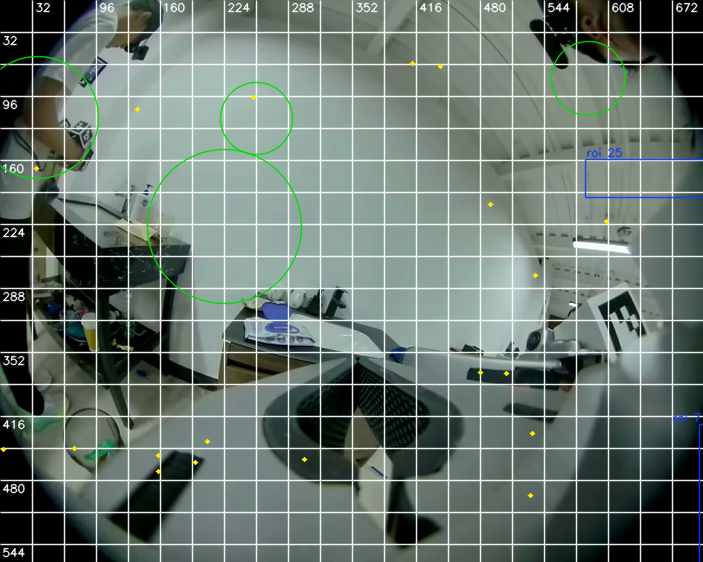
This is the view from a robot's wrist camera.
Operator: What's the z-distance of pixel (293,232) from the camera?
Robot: 809 mm
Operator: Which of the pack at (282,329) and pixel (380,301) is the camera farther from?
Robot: pixel (380,301)
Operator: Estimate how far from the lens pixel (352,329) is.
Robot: 892 mm
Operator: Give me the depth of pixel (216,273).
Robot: 701 mm
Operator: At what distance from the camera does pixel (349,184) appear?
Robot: 862 mm
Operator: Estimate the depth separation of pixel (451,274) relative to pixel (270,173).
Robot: 497 mm
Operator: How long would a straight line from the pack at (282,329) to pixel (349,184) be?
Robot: 814 mm
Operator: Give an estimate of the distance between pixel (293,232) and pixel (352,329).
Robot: 611 mm
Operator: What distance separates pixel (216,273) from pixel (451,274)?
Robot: 1573 mm
